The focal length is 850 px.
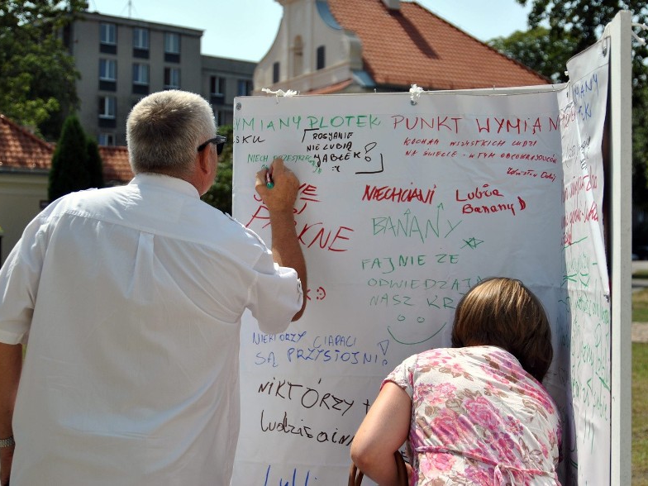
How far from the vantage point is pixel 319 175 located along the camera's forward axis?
3568 mm

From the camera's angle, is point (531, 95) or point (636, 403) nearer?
point (531, 95)

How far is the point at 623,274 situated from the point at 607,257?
5.2 inches

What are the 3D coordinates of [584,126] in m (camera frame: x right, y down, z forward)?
(0.86, -0.38, 2.79)

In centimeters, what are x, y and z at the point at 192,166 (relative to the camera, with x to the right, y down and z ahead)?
(-40, -24, 261)

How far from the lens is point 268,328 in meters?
2.72

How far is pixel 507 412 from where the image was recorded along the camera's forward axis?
2439mm

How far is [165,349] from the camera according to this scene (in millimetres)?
2432

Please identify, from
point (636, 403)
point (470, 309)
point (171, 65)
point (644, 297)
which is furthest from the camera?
point (171, 65)

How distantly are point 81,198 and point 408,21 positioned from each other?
30622mm

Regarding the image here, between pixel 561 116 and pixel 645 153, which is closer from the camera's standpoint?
pixel 561 116

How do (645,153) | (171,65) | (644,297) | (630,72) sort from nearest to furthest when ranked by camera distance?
1. (630,72)
2. (645,153)
3. (644,297)
4. (171,65)

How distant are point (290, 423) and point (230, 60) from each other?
60.7 meters

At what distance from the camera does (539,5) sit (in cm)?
1855

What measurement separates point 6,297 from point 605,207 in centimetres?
173

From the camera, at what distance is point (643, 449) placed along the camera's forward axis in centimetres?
658

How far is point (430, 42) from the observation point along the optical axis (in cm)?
3101

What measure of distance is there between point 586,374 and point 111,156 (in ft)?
94.6

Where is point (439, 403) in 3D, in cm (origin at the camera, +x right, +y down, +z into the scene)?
(33, 47, 245)

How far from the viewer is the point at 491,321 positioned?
2.73 meters

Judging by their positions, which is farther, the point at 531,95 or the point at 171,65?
the point at 171,65

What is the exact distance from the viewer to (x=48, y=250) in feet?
7.96

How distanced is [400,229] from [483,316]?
2.84 feet
